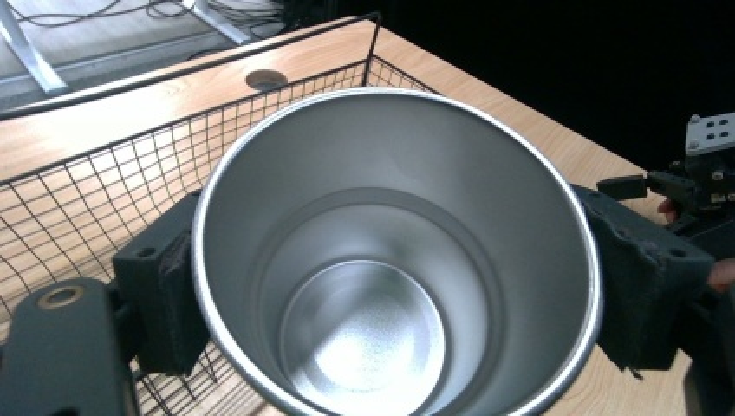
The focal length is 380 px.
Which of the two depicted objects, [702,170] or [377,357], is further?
[702,170]

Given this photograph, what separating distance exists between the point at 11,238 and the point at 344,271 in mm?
290

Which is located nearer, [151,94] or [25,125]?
[25,125]

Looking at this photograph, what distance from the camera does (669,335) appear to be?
0.231 feet

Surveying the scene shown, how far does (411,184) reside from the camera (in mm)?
108

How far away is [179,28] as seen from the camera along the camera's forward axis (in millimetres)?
1851

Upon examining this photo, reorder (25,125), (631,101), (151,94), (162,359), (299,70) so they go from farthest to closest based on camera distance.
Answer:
(631,101) → (299,70) → (151,94) → (25,125) → (162,359)

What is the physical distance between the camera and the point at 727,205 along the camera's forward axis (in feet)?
0.917

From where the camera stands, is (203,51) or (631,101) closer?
(631,101)

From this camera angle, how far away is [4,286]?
245 millimetres

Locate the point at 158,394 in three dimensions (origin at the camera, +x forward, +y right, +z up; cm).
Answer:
(21.6, -12.1, -10.8)

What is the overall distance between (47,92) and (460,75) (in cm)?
152.0

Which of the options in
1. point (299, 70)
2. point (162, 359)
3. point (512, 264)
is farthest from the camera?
point (299, 70)

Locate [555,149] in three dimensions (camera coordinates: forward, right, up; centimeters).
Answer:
(45.0, 22.5, 7.0)

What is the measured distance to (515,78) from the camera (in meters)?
1.030

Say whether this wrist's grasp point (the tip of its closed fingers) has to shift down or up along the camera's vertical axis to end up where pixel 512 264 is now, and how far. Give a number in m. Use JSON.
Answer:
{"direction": "down", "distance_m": 0.019}

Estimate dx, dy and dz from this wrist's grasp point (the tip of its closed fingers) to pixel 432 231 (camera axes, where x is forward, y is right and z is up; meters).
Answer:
(0.004, 0.015, -0.012)

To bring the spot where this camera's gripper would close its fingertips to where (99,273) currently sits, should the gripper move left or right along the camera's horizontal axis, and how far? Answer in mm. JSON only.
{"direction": "left", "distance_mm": 191}

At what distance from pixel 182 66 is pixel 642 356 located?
0.505 metres

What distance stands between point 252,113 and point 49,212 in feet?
0.644

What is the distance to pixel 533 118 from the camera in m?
0.489

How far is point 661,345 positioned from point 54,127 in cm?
45.2

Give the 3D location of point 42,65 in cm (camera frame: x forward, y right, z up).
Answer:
(142.0, -123.6, 54.5)

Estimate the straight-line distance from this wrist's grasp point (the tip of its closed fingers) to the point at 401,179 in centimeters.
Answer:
0.6

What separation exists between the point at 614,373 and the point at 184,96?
1.536 ft

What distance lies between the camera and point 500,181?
0.096 meters

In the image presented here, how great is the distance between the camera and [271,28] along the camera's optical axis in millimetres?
2004
